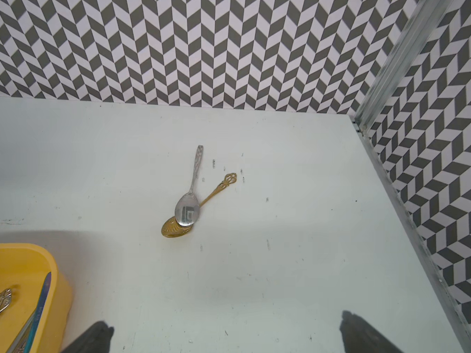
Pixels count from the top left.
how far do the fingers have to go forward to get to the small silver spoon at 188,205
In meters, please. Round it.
0.26

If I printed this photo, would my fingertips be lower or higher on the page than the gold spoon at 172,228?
lower

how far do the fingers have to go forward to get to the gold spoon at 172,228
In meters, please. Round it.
0.22

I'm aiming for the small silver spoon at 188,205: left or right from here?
left

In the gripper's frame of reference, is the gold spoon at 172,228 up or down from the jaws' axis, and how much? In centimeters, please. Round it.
down 11

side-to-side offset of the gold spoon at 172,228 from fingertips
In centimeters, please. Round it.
left 6

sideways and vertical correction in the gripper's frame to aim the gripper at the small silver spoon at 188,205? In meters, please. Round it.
left 0.04, down 0.10

